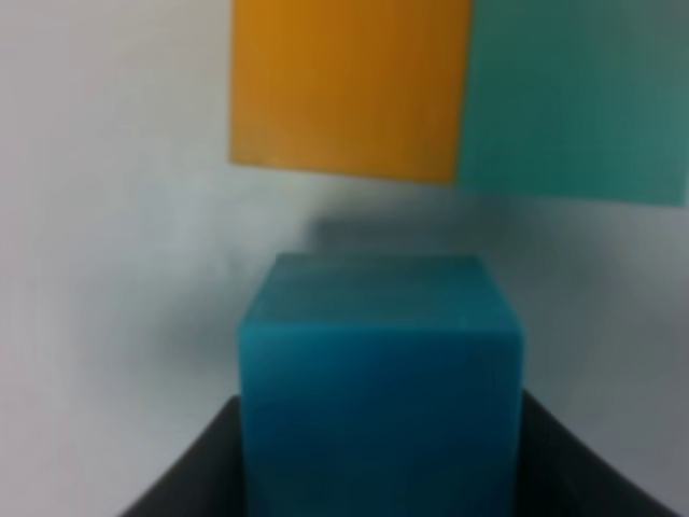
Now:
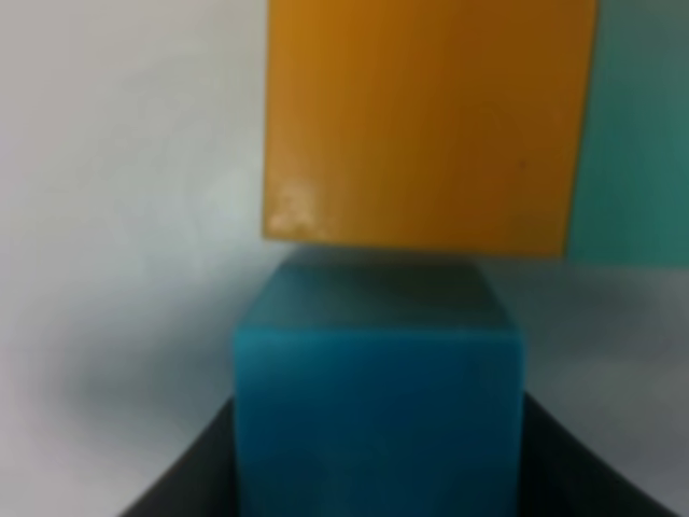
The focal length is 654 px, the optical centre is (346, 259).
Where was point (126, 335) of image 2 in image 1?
[140, 266]
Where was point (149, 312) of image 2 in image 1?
[159, 248]
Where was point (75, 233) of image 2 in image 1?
[104, 182]
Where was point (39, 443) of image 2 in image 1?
[64, 354]
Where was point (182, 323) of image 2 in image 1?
[186, 258]
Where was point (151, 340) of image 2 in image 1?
[160, 271]
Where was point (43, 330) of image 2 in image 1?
[73, 260]
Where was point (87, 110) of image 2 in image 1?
[119, 85]
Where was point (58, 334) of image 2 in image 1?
[85, 264]
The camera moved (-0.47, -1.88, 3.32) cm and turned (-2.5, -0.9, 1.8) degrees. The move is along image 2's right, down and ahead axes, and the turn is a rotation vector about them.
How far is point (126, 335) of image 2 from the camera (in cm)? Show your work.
Same point in image 1: (140, 266)
Lens distortion: small
With the camera's turn undone = (140, 266) rotated by (2.5, 0.9, -1.8) degrees = (151, 244)
Disparity in y = 244 - 335 = -91 px
Pixels from centre = 244 - 259 = -15 px
Depth = (focal length × move down - pixels from centre × move ahead) / disparity = (654 × (-1.88) - (-15) × 3.32) / (-91) = (-1229.52 - (-49.8)) / (-91) = -1179.72 / (-91) = 13.0 cm
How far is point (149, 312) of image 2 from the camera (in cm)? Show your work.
Same point in image 1: (159, 248)
Lens distortion: small
With the camera's turn undone = (159, 248) rotated by (2.5, 0.9, -1.8) degrees = (169, 225)
Disparity in y = 225 - 312 = -87 px
Pixels from centre = 225 - 259 = -34 px
Depth = (focal length × move down - pixels from centre × move ahead) / disparity = (654 × (-1.88) - (-34) × 3.32) / (-87) = (-1229.52 - (-112.88)) / (-87) = -1116.64 / (-87) = 12.8 cm
